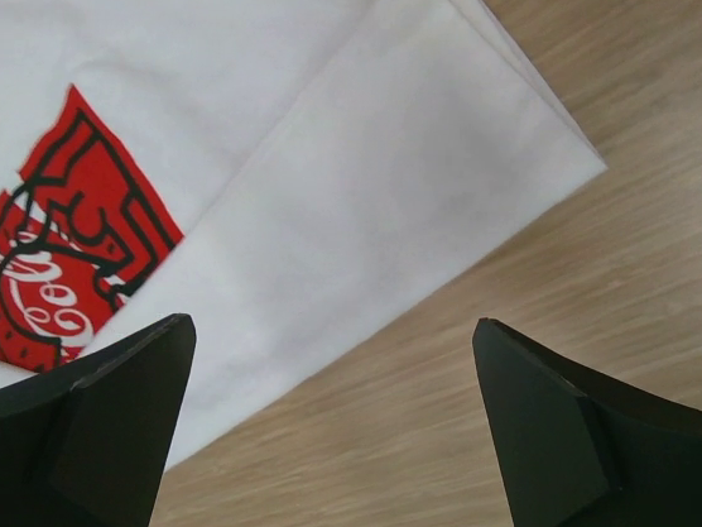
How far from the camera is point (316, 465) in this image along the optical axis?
0.322 m

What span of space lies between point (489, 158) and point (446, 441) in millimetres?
159

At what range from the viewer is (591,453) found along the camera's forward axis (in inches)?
3.23

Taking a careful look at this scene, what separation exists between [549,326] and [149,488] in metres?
0.202

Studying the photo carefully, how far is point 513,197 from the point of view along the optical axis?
0.804 feet

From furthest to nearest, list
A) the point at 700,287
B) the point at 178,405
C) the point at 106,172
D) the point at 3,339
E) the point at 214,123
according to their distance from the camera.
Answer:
the point at 3,339 → the point at 106,172 → the point at 214,123 → the point at 700,287 → the point at 178,405

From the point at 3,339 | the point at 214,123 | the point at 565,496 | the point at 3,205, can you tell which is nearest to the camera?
the point at 565,496

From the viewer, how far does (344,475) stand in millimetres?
316

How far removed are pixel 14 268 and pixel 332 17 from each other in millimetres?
331

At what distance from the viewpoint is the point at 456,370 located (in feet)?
0.898

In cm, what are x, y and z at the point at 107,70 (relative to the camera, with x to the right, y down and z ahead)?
(-16.2, -12.9, 32.5)

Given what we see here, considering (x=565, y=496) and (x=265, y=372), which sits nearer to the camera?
(x=565, y=496)

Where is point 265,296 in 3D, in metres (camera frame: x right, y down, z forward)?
(-0.054, 0.021, 0.311)

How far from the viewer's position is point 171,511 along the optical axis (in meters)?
0.385

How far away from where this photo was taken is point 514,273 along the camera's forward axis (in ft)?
0.827

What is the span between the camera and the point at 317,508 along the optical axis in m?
0.329

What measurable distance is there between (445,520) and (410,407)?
0.074 m

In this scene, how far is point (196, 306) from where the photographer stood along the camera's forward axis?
334mm

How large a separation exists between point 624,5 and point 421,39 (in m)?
0.088

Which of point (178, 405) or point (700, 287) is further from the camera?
point (700, 287)

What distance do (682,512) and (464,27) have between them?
0.229 metres

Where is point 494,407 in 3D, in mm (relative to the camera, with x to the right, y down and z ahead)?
(39, 39, 133)

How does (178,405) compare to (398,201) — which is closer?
(178,405)
